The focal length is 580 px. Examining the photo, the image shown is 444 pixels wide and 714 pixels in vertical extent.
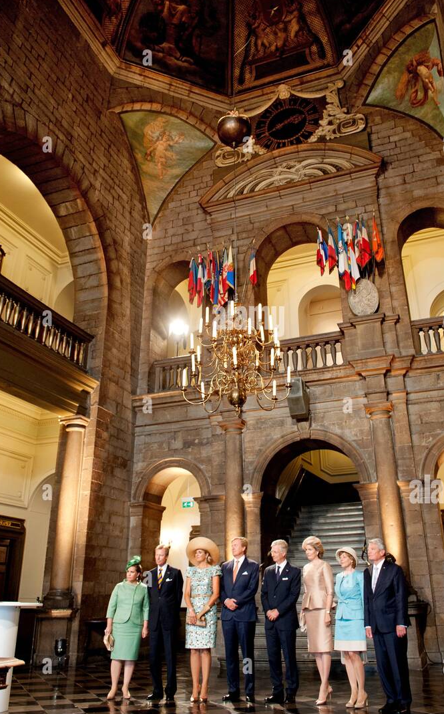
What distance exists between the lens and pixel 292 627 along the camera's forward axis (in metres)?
5.47

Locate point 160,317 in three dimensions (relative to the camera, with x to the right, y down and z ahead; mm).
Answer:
(-1349, -880, 12965)

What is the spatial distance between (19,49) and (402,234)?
24.9 feet

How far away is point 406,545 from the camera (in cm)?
898

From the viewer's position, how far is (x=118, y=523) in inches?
422

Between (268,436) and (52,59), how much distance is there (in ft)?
25.8

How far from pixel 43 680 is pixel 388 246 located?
8.84m

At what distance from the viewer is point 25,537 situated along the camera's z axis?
43.7ft

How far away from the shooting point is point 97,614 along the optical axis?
9.64 meters

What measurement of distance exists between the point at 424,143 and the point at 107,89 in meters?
6.72

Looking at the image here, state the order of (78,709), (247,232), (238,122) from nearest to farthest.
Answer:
(78,709)
(238,122)
(247,232)

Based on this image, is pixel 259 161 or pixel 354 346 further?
pixel 259 161

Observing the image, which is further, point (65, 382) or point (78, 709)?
point (65, 382)

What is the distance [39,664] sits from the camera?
878cm

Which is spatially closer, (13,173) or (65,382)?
(65,382)

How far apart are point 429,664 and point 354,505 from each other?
12.4 ft

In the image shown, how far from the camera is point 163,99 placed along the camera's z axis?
43.2ft

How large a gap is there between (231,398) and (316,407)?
153 inches

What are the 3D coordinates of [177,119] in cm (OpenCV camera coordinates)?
(-101, -542, 1333)

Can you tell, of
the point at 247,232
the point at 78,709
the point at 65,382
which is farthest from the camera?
the point at 247,232

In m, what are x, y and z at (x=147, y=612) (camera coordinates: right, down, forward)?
(-0.74, 2.52, 5.85)

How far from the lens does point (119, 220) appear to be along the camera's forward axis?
486 inches

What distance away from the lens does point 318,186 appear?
11796 mm
